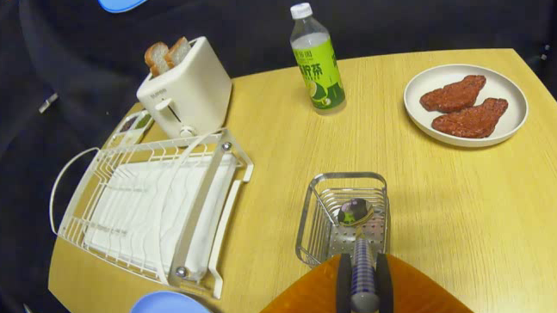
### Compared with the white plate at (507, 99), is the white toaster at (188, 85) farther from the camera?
yes

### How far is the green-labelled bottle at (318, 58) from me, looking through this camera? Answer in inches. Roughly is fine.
about 16in

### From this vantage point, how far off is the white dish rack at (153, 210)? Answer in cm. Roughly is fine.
about 47cm

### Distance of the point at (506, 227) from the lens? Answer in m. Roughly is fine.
about 0.23m

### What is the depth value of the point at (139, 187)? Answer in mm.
about 529mm

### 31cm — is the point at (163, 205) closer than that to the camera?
no

